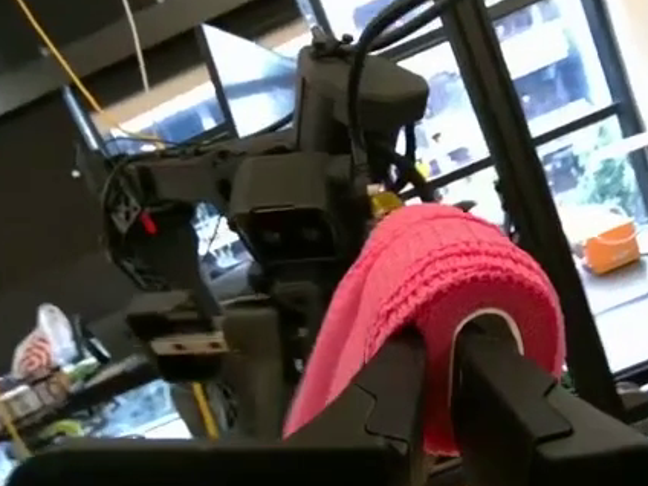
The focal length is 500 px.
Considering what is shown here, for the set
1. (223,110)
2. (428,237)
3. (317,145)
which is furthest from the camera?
(223,110)

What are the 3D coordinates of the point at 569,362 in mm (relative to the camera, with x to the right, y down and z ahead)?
(260, 127, 493)

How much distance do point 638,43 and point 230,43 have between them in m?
2.832

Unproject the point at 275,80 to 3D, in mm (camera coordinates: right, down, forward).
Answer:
(-103, -362, 1132)

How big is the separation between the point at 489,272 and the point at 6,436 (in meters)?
2.443

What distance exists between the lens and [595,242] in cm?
276.7

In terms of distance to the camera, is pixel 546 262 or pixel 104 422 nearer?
pixel 546 262

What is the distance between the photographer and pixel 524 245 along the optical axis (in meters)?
0.477

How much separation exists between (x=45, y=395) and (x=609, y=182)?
3305mm

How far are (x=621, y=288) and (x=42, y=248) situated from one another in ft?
11.576

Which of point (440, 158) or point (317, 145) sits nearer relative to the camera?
point (317, 145)

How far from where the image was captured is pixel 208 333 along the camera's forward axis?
266 millimetres

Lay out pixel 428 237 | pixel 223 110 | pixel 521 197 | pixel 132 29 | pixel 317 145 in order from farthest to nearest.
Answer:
1. pixel 132 29
2. pixel 223 110
3. pixel 521 197
4. pixel 317 145
5. pixel 428 237

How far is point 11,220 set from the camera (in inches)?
132.95

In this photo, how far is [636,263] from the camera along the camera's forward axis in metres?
2.699

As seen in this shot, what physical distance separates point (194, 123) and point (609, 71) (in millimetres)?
2648

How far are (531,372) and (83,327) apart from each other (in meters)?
3.713

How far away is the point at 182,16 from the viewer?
10.454 feet

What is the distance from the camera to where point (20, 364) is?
3166mm

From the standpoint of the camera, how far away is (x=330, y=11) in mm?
3096

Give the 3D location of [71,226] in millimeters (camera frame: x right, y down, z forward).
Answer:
(-1608, -99, 3369)

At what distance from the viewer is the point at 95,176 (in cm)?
105.6
